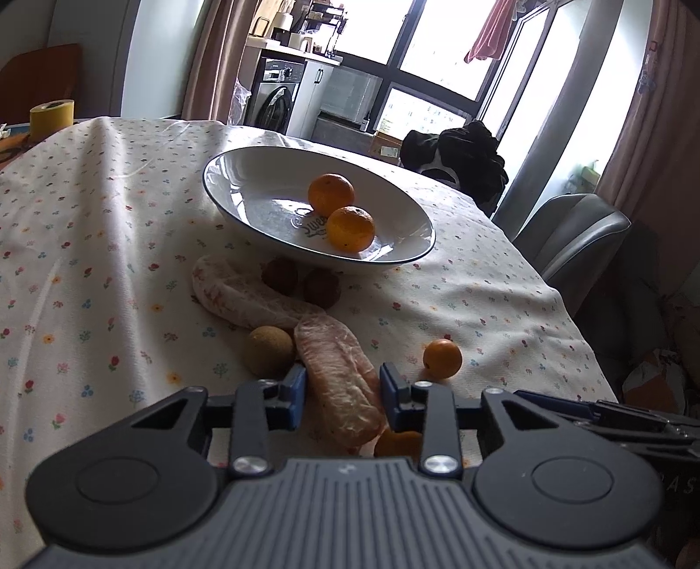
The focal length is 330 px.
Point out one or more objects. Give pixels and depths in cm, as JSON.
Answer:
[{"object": "white bowl", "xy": [407, 210], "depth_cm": 31.5}]

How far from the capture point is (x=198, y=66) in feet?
2.884

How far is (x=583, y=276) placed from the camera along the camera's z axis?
1001mm

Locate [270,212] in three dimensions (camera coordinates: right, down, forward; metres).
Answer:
(-0.066, -0.070, 0.275)

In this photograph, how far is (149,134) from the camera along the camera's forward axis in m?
0.363

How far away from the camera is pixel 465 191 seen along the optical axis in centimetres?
115.6

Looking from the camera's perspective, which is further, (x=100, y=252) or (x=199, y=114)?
(x=199, y=114)

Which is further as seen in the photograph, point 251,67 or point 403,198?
point 251,67

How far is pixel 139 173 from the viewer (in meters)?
0.272

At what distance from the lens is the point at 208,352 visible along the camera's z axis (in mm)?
159

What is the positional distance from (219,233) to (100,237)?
3.74 inches

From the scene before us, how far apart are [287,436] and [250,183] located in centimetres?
23.7

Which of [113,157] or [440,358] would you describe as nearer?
[440,358]

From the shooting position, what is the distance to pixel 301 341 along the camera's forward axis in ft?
0.525

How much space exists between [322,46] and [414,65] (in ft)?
2.571

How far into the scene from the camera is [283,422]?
9.5 centimetres

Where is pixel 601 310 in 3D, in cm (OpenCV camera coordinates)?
(107.7, 7.6, 105.0)

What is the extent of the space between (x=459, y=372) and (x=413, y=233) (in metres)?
0.136
